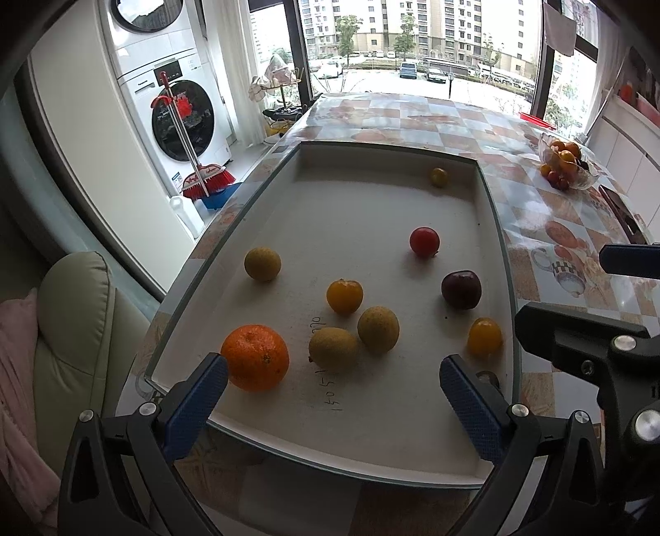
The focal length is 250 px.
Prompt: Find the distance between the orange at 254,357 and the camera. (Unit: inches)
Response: Estimated at 4.7 in.

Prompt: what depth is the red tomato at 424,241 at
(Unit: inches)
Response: 6.8 in or so.

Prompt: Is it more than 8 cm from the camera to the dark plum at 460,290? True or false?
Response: True.

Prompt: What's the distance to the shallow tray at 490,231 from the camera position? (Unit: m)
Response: Depth: 0.176 m.

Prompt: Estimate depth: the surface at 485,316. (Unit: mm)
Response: Its depth is about 155 mm.

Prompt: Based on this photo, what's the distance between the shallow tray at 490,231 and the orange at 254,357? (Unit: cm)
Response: Just about 19.4 cm.

